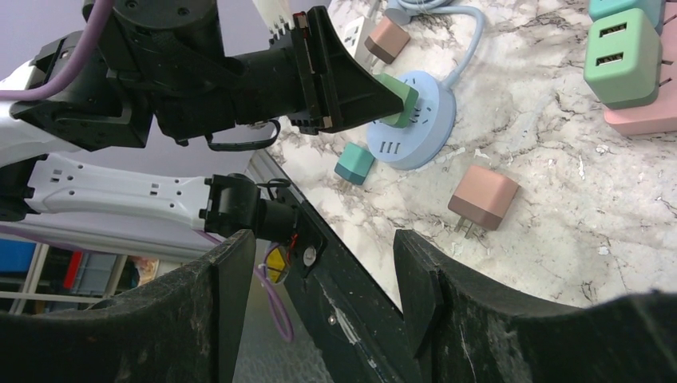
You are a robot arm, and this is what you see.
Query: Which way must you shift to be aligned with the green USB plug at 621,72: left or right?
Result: Should be right.
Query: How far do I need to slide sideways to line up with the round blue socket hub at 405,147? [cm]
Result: About 7.8cm to the right, I think.
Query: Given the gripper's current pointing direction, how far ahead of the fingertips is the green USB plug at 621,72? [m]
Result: The green USB plug at 621,72: 0.088m.
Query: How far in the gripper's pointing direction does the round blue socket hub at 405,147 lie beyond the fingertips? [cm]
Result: Something like 19.3cm.
